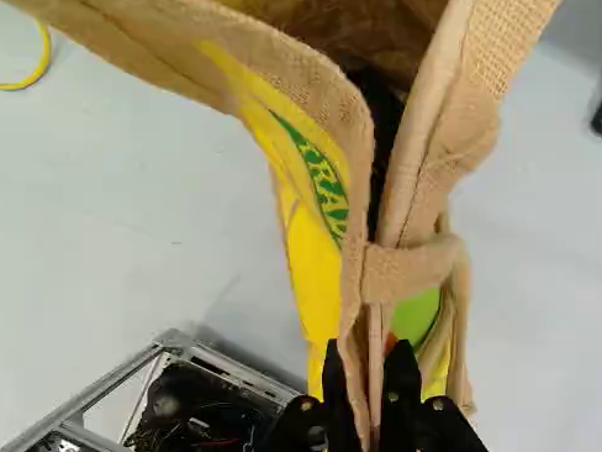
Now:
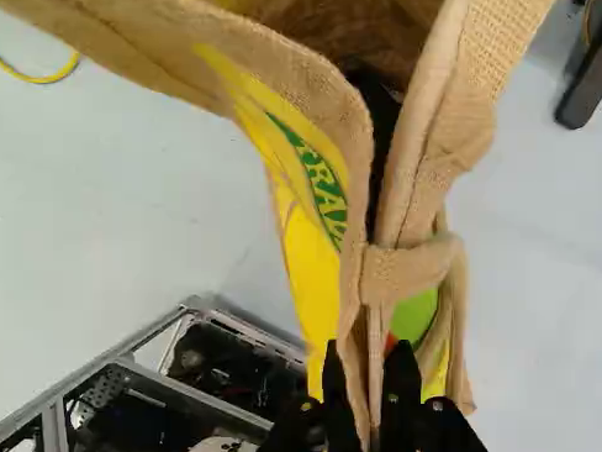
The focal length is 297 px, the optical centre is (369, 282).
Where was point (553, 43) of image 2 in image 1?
[592, 41]
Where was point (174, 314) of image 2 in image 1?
[144, 355]
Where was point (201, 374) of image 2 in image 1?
[177, 424]
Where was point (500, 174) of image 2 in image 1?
[528, 191]
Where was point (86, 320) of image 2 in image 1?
[58, 352]
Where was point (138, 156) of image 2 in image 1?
[114, 170]
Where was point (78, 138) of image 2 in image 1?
[48, 151]
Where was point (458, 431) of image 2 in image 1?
on the gripper
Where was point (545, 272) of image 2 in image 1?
[579, 302]
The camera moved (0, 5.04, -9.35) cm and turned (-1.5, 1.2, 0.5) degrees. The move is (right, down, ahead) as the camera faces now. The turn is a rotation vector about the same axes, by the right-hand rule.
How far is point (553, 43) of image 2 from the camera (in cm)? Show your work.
In image 1: (592, 41)
Lens distortion: too large to triangulate
Estimated depth ≈ 61.9 cm
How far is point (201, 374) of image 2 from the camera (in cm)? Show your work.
In image 1: (177, 424)
Lens distortion: small
With the camera's turn undone = (177, 424) rotated by (1.5, -1.2, -0.5) degrees = (172, 418)
Disparity in y = 418 - 374 = 44 px
Pixels from centre = 418 - 282 = 136 px
Depth = (focal length × move down - pixels from centre × move ahead) / disparity = (297 × 5.04 - 136 × (-9.35)) / 44 = (1496.88 - (-1271.6)) / 44 = 2768.48 / 44 = 62.9 cm
